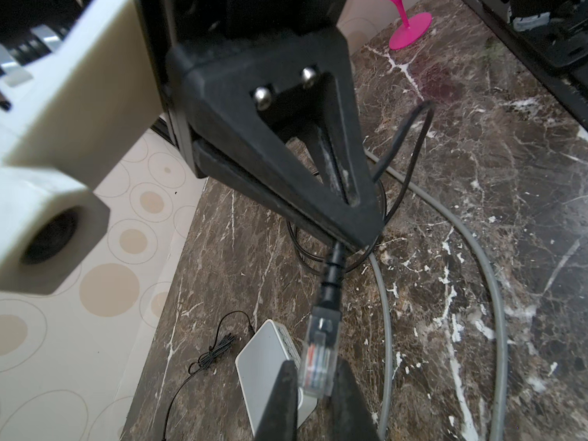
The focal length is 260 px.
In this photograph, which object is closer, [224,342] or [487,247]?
[487,247]

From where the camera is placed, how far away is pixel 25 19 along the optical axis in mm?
113

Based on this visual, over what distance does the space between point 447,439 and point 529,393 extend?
6.2 cm

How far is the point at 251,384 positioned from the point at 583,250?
0.316 meters

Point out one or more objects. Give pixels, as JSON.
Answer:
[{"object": "clear plastic plug", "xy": [316, 354]}, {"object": "black cable", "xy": [332, 268]}]

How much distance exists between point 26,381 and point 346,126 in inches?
24.79

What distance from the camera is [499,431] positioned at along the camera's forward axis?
0.157m

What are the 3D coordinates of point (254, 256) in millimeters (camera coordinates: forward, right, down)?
(446, -64, 57)

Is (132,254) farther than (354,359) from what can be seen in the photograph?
Yes

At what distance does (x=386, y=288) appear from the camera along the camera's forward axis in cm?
25.7

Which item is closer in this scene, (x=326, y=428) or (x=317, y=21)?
(x=317, y=21)

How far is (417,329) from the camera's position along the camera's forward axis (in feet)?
0.723

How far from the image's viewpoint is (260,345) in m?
0.310

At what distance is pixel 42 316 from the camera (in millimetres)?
492

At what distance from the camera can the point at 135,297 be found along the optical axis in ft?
1.984

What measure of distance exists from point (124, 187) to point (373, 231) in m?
0.727

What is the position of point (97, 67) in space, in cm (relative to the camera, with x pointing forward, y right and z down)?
(8.2, -5.7, -4.2)

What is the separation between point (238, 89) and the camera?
8.6 cm
